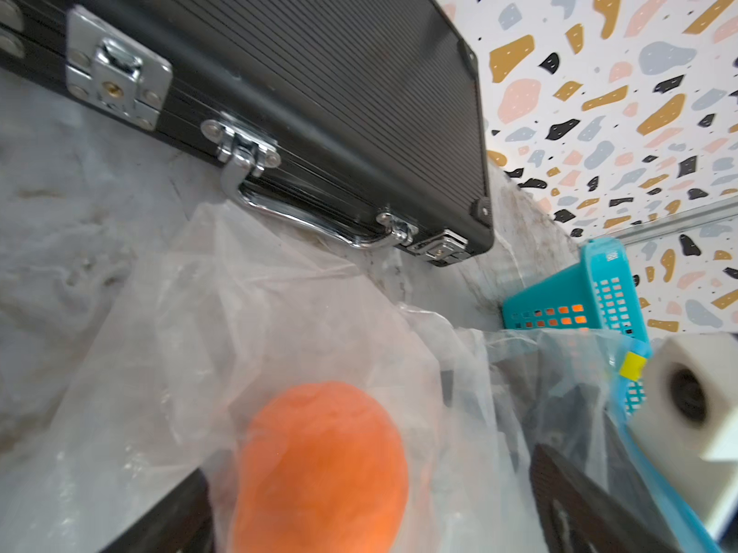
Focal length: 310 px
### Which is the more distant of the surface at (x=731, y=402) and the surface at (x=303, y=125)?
That would be the surface at (x=303, y=125).

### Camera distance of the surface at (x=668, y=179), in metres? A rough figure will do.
Close to 0.51 metres.

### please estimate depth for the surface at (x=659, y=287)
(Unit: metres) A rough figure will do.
Approximately 0.62 metres.

